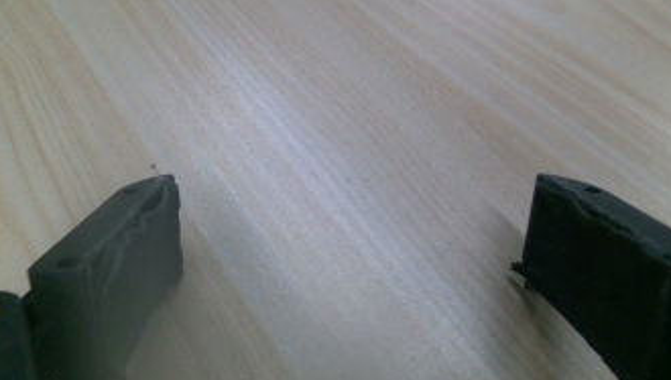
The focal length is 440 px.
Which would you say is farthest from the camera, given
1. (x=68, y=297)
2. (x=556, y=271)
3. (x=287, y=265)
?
(x=287, y=265)

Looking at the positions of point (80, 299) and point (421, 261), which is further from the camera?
point (421, 261)

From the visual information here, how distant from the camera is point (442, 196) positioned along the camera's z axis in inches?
4.47

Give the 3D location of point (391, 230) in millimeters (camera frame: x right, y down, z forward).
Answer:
(13, 10, 109)

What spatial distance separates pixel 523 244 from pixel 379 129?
0.153 feet

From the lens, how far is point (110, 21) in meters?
0.137

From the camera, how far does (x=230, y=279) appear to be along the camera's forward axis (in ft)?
0.334

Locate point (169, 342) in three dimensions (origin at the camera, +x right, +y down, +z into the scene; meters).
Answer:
(-0.036, 0.033, 0.095)

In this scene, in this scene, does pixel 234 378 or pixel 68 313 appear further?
pixel 234 378

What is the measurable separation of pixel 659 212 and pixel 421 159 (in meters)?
0.060

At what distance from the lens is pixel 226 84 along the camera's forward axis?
127 millimetres

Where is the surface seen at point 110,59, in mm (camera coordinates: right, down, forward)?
(-69, -40, 130)

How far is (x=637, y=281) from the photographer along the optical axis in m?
0.064

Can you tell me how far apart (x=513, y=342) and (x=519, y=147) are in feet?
0.167

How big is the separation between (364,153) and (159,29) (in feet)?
0.256

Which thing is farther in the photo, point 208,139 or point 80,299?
point 208,139

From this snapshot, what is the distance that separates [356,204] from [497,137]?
0.144ft

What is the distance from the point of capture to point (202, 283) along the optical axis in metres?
0.101

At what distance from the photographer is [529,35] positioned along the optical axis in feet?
0.458

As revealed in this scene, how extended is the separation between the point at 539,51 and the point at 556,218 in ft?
0.251

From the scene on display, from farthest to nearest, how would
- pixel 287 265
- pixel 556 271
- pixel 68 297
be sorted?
pixel 287 265 → pixel 556 271 → pixel 68 297

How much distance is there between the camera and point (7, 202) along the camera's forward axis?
10.8 cm

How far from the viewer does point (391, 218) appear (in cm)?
11.0
